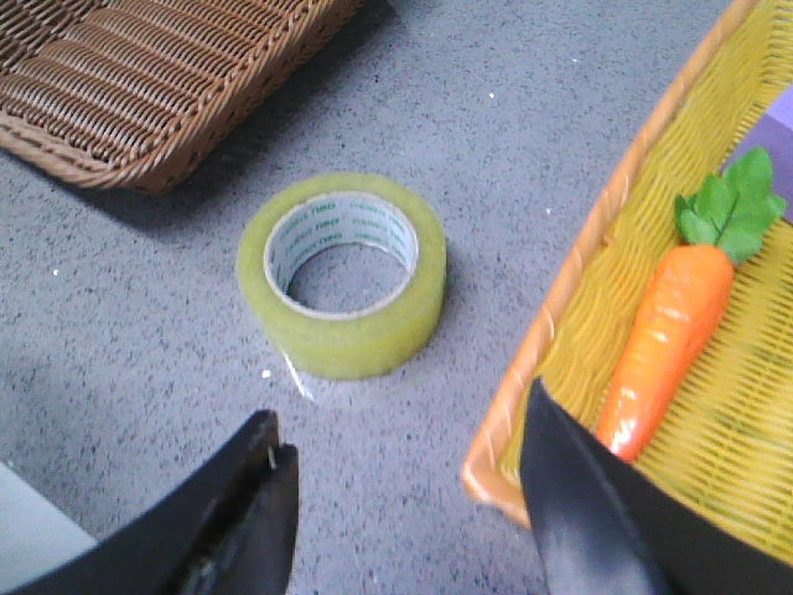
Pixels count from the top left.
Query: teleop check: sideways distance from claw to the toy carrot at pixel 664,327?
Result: 129 mm to the right
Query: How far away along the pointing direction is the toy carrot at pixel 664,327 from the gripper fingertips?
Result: roughly 178 mm
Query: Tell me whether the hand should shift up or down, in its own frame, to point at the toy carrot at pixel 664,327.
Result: down
